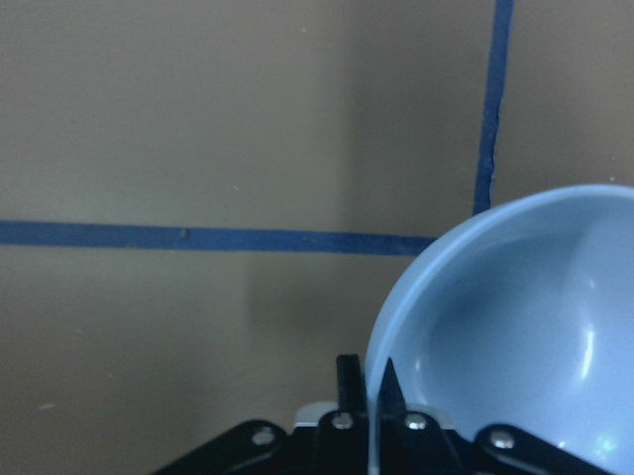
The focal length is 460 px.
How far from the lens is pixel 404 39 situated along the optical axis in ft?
0.67

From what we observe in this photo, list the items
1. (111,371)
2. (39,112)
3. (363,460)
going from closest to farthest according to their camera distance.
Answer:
(363,460) < (39,112) < (111,371)

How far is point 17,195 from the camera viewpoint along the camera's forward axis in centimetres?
18.6

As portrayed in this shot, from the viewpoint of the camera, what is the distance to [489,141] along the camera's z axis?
22.0 cm

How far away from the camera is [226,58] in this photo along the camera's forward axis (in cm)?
19.1

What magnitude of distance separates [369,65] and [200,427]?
18.2 centimetres

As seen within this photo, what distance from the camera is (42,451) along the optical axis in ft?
0.67

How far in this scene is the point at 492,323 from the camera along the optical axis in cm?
19.7

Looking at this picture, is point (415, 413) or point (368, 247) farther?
point (368, 247)

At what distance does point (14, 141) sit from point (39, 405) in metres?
0.11

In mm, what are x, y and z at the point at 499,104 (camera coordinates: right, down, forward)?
(82, -62, 217)

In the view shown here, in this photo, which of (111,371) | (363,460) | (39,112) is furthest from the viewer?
(111,371)

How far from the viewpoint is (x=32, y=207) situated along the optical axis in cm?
18.8

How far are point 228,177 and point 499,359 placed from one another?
0.14m

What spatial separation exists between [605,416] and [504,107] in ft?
0.46

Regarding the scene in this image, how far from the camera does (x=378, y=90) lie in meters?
0.20

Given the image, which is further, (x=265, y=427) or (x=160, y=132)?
(x=160, y=132)

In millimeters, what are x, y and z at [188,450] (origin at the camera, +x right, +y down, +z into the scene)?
(-63, 100, 216)

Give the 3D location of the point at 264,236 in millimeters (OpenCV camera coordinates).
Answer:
(-27, -1, 207)

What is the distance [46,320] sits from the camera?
19.5 centimetres

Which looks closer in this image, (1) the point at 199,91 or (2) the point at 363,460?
(2) the point at 363,460

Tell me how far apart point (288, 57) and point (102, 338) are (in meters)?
0.14

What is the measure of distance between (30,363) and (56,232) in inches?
2.30
